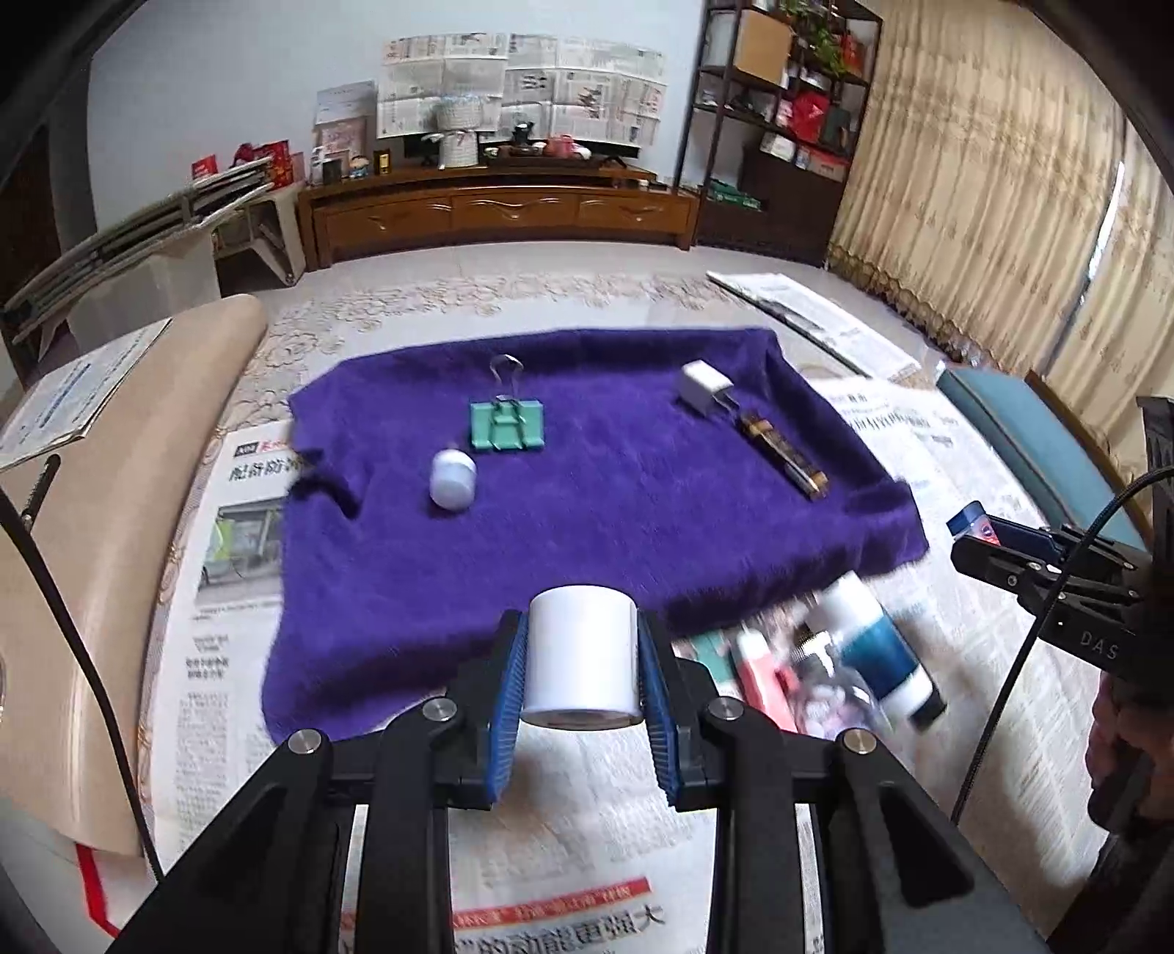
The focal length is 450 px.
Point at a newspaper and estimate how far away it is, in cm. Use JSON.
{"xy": [573, 867], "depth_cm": 13.1}
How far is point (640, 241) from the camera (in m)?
1.901
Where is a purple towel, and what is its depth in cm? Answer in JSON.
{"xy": [588, 470], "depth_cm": 25.9}
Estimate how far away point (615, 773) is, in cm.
15.8
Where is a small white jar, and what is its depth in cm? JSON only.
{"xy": [453, 479], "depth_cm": 21.7}
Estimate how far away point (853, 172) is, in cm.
171.8
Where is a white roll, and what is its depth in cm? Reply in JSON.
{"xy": [582, 655], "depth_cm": 9.5}
